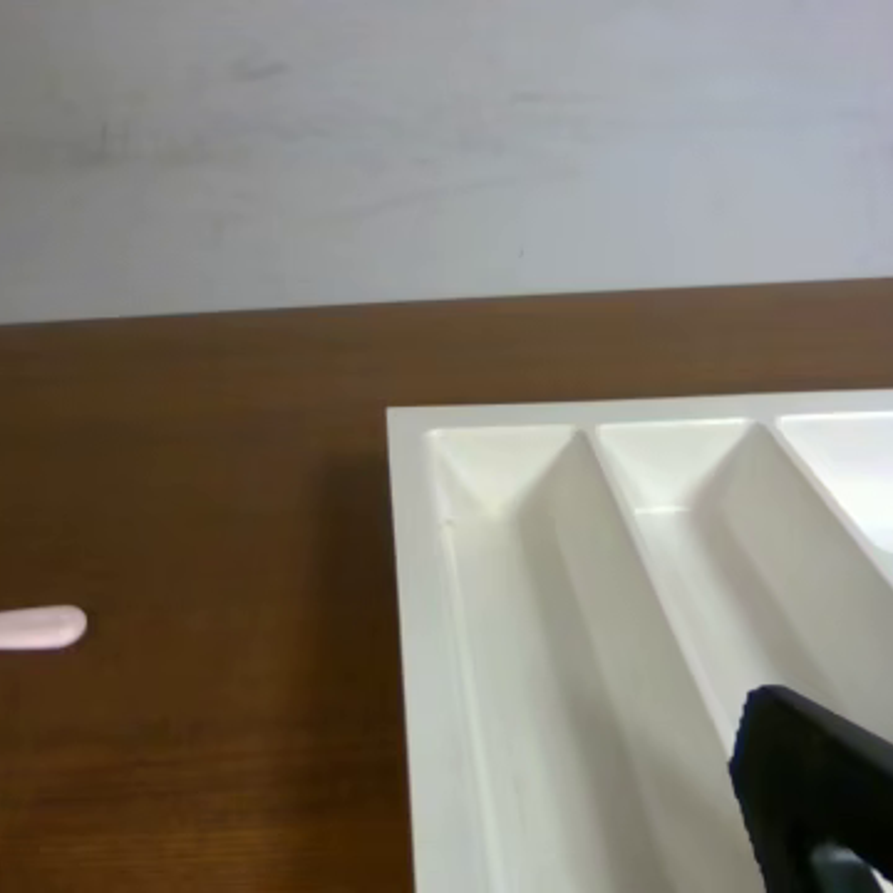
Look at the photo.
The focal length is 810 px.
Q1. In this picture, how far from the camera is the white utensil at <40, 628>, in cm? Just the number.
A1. 34.1

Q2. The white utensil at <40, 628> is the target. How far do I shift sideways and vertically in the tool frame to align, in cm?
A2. 13.6 left, 14.7 down

